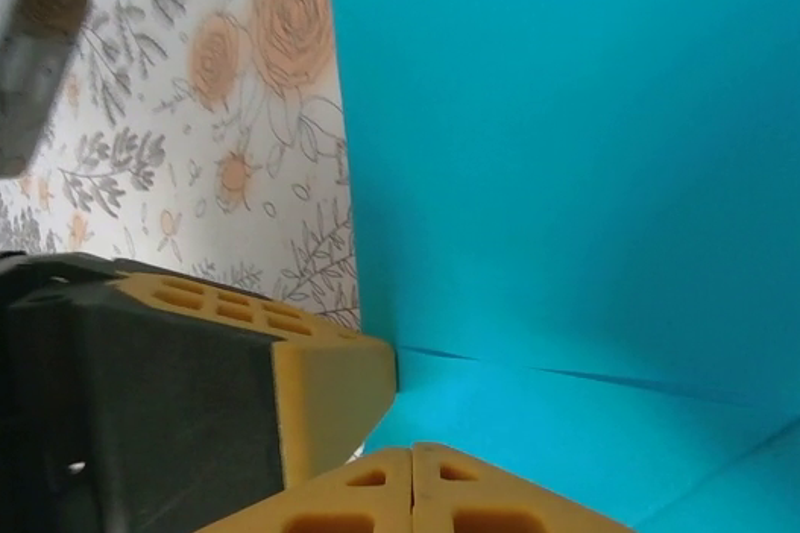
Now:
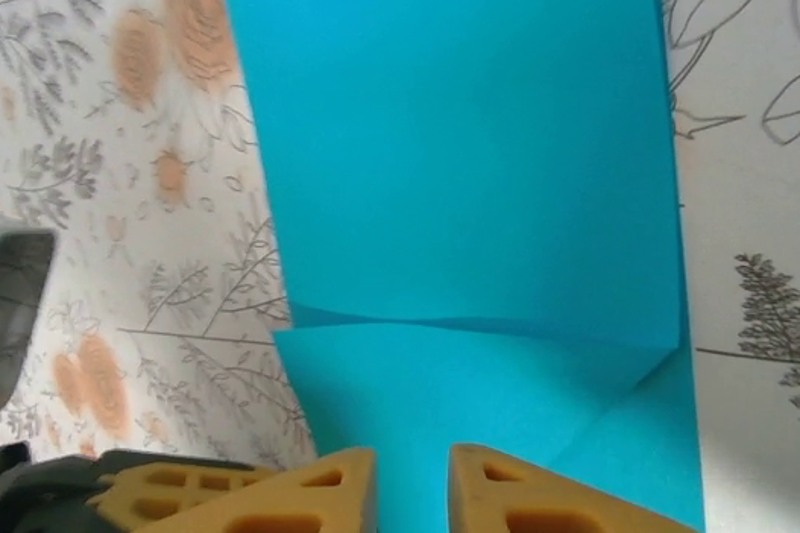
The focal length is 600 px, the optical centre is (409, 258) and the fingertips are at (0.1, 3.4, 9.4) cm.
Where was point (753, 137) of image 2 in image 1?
out of view
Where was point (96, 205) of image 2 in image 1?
[151, 198]
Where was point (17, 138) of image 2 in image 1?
[78, 124]
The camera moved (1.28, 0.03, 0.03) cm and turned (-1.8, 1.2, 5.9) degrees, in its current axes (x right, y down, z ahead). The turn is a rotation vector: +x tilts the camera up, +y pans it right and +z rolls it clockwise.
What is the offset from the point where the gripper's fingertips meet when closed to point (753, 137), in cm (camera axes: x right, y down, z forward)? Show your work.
Same point in image 1: out of view, so can't triangulate
Depth ≈ 8.2 cm
Right of the camera = (x - centre x) * depth / focal length = (753 - 409) * 8.2 / 600 = 4.7 cm
Down from the camera = (y - centre y) * depth / focal length = (137 - 258) * 8.2 / 600 = -1.7 cm
From the fingertips = (right, down, depth) - fingertips = (4.7, -1.7, 8.2) - (0.1, 3.4, 9.4) = (4.6, -5.1, -1.2) cm
Between the fingers? no
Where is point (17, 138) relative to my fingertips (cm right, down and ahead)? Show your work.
Same point in image 1: (78, 124)
Lens distortion: small
With the camera's turn undone = (78, 124) rotated by (1.8, -1.2, -5.9) degrees = (46, 139)
Disparity in x = 46 - 17 = 29 px
Pixels from centre = 46 - 409 = -363 px
Depth = (focal length * move right - pixels from centre * move ahead) / disparity = (600 * 1.28 - (-363) * 0.03) / 29 = (768 - (-10.89)) / 29 = 778.89 / 29 = 26.9 cm
Right of the camera ≈ -17.8 cm
Down from the camera ≈ -5.4 cm
From the fingertips = (right, down, depth) - fingertips = (-17.8, -5.4, 26.9) - (0.1, 3.4, 9.4) = (-17.9, -8.8, 17.5) cm
Between the fingers? no
